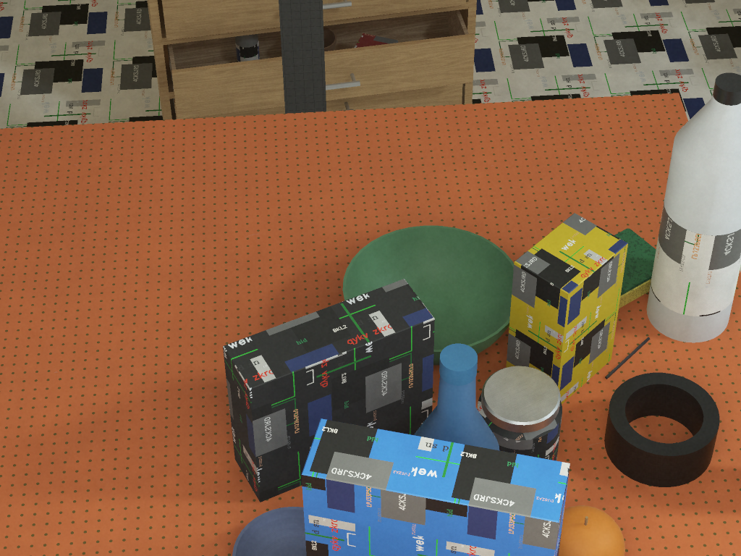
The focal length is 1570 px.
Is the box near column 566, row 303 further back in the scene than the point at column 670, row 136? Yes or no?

No

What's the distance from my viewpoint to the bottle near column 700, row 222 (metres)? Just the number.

1.55

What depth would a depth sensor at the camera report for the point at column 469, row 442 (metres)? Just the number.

1.29

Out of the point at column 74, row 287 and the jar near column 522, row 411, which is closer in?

jar near column 522, row 411

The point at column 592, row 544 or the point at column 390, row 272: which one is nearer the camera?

point at column 592, row 544

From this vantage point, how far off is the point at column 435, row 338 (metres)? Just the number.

1.67

